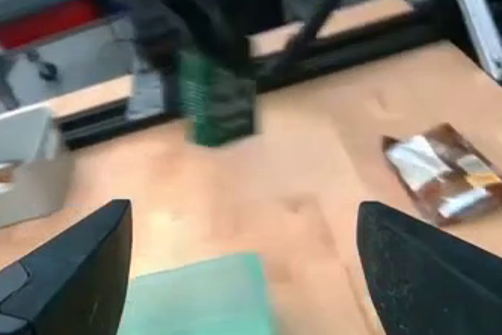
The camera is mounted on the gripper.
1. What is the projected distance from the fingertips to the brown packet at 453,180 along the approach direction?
~0.308 m
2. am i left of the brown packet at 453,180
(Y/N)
Y
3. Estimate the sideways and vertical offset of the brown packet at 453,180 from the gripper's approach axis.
0.218 m to the right, 0.125 m down
